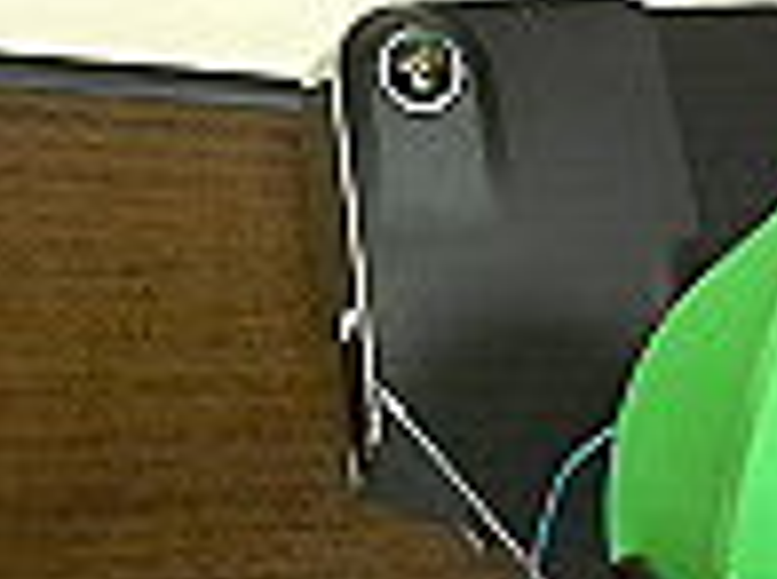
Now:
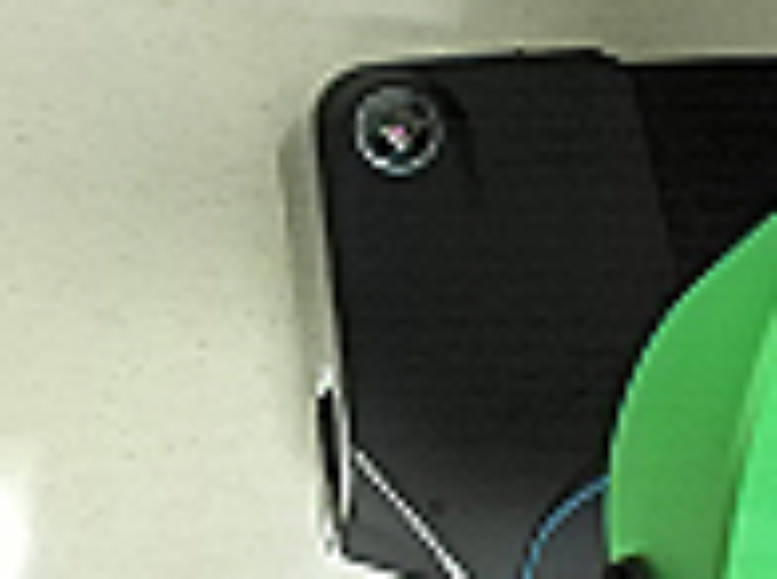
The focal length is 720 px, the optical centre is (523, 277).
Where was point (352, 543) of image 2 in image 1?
[378, 487]
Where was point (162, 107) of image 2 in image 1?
[179, 52]
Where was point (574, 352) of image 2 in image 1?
[595, 299]
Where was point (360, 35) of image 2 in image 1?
out of view
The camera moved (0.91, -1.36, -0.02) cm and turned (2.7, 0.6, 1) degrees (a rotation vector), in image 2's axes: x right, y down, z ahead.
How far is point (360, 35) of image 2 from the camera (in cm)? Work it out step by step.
In image 1: out of view, so can't triangulate
Estimated depth ≈ 77.8 cm
